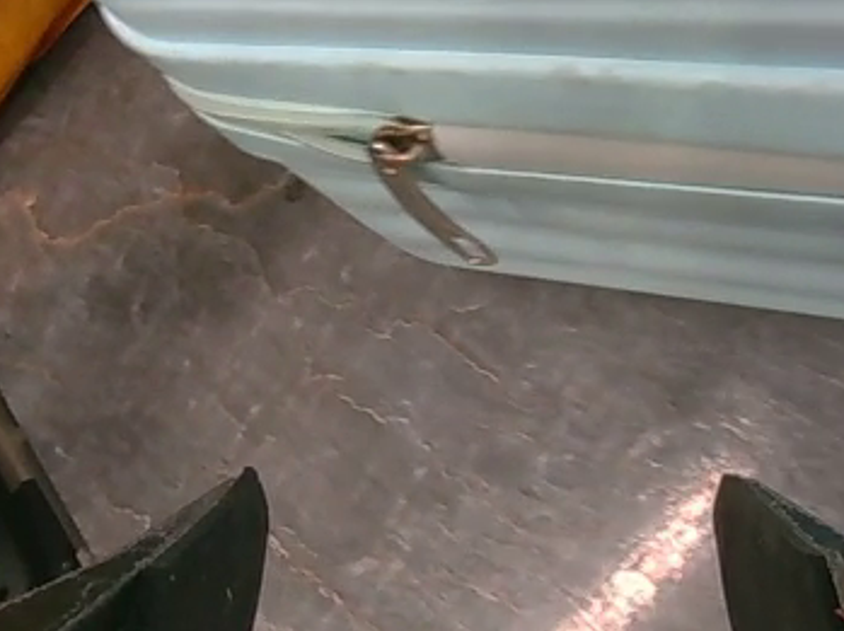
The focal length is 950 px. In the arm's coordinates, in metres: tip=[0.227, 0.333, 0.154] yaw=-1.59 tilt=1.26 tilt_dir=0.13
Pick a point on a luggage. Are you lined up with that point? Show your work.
Luggage: pixel (750, 80)
Going straight down, the gripper lands at: (699, 602)
Offset right in the image ≈ 0.048 m
Offset up in the image ≈ 0.059 m
Image right, in the arm's axes = (cos(yaw), sin(yaw)) = (cos(-1.59), sin(-1.59)) = (-0.019, -1.000)
Image up, in the arm's axes = (-sin(yaw), cos(yaw)) = (1.000, -0.019)
Move = offset right × image right + offset up × image up = 0.048 × (-0.019, -1.000) + 0.059 × (1.000, -0.019) = (0.058, -0.049) m
Target = tip + move = (0.227, 0.333) + (0.058, -0.049) = (0.285, 0.284) m
Distance to move = √(0.058² + (-0.049)²) = 0.076 m
Lined up (within 0.02 m)? 0.076 ≥ 0.02, so no
